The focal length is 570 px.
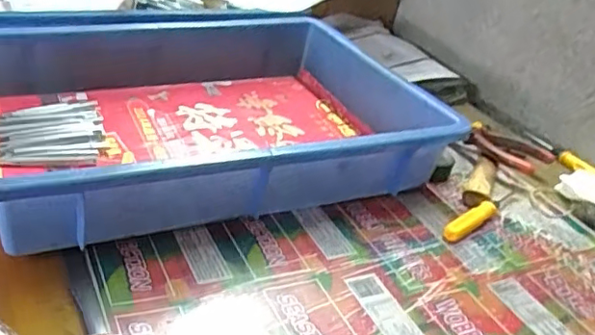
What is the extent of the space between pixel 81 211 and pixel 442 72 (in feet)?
1.750

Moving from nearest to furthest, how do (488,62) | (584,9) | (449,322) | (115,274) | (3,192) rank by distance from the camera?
(3,192), (115,274), (449,322), (584,9), (488,62)

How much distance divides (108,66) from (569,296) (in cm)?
49.8

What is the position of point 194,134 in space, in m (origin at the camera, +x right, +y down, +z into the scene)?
(-0.109, -0.035, 0.595)

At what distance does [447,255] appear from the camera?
0.517 metres

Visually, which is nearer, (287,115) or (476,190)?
(476,190)

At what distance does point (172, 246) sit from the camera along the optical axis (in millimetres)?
449

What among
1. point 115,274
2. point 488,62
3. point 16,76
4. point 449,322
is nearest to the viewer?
point 115,274

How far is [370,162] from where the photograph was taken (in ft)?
1.676

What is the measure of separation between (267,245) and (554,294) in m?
0.236

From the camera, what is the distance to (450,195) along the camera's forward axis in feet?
1.969

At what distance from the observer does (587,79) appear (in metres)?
0.678

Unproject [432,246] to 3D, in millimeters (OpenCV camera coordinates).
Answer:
(114, 70, 523)

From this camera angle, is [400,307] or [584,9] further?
[584,9]

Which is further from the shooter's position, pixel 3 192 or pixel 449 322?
pixel 449 322

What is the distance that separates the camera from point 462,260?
0.515 metres

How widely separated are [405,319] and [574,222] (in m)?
0.249

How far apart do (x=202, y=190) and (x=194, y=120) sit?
206 mm

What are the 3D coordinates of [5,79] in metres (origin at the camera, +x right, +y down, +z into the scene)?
(-0.328, -0.100, 0.604)

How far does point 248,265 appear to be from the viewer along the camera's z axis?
0.453m

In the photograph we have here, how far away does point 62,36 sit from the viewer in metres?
0.579

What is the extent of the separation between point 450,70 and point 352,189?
0.329 m

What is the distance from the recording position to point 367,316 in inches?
17.14
